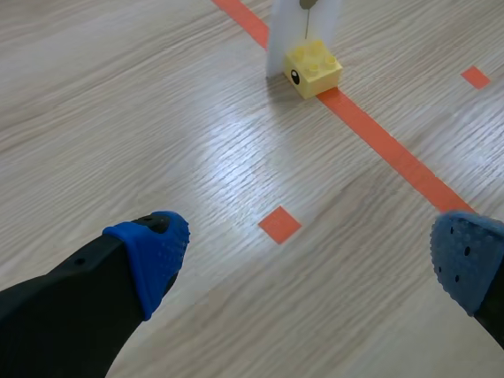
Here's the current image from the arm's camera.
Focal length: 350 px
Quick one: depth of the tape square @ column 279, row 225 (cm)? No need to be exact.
23
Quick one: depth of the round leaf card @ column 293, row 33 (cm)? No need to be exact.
24
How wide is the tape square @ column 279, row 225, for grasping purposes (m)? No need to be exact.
0.02
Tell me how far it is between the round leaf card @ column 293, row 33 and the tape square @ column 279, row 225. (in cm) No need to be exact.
14
